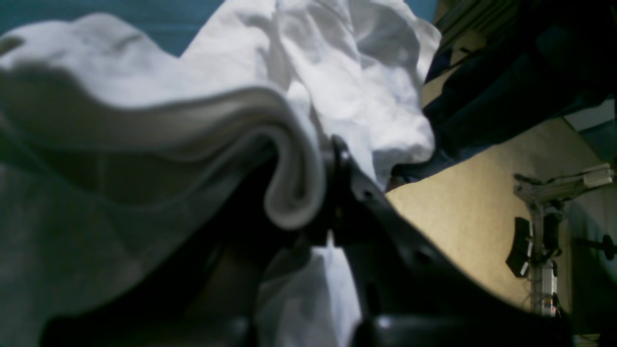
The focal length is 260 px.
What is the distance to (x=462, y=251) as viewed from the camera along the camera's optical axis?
5.228 ft

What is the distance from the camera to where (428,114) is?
41.99 inches

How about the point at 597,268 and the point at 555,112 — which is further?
the point at 597,268

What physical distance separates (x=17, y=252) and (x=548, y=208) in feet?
8.86

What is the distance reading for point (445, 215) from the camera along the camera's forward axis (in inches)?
64.27

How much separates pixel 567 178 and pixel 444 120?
159.3 centimetres

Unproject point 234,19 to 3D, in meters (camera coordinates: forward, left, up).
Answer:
(0.216, 0.066, 0.130)

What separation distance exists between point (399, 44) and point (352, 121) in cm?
13.8

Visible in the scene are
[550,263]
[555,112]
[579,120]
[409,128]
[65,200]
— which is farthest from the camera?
[579,120]

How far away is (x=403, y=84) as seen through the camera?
0.928 ft

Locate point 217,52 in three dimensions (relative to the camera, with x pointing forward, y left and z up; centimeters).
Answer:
(20.3, 7.5, 9.6)

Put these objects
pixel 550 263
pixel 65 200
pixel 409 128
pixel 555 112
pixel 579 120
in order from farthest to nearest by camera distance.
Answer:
pixel 579 120
pixel 550 263
pixel 555 112
pixel 409 128
pixel 65 200

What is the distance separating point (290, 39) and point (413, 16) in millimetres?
214

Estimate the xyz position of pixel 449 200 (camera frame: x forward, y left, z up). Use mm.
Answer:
(1692, -878, -159)

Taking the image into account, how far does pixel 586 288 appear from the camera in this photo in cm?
199.0

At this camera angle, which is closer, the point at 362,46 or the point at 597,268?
the point at 362,46

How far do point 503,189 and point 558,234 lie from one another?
0.61 meters

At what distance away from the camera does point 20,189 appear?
133 millimetres

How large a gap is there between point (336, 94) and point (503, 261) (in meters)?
2.06

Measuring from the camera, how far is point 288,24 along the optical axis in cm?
20.1

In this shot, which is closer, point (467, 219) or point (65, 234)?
point (65, 234)

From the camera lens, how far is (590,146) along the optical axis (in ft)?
10.32

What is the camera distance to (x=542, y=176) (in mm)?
2282
